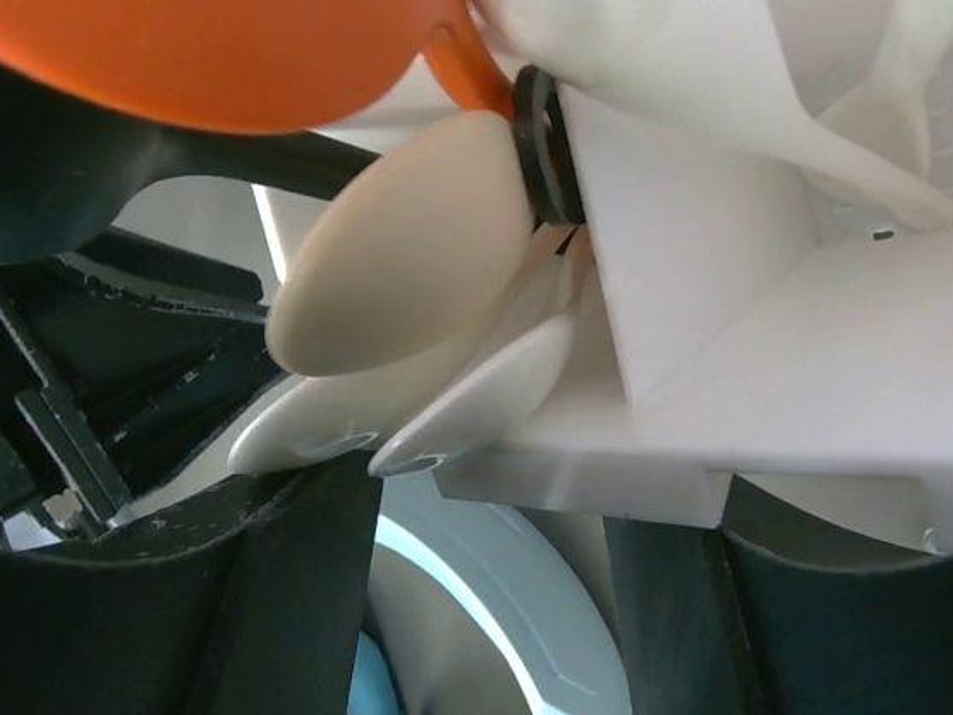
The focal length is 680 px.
- How far is the pale utensil at [493, 397] to the white spoon at [421, 241]?
A) 1.2 cm
B) 4.9 cm
C) 2.4 cm
D) 9.9 cm
- C
- Longest visible extent of the white spoon at [421, 241]?
A) 3.6 cm
B) 2.3 cm
- A
